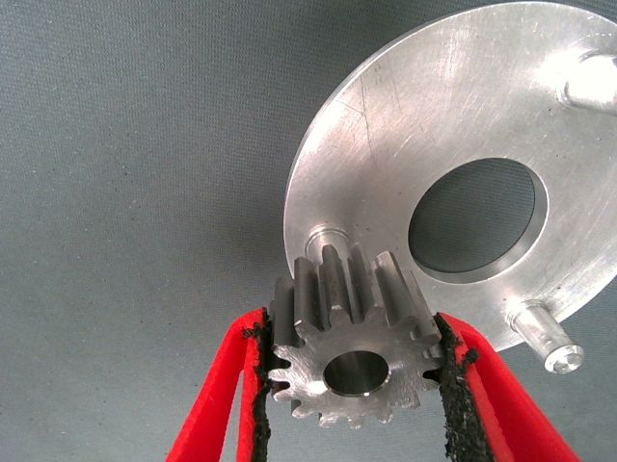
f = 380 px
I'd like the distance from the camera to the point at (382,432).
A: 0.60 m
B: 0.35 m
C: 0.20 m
C
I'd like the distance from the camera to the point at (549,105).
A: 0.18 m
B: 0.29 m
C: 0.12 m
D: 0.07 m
C
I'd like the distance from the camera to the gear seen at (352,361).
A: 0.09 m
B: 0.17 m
A
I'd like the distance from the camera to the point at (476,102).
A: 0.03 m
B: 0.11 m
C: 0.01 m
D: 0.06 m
B
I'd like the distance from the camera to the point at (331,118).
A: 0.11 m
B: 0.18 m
A
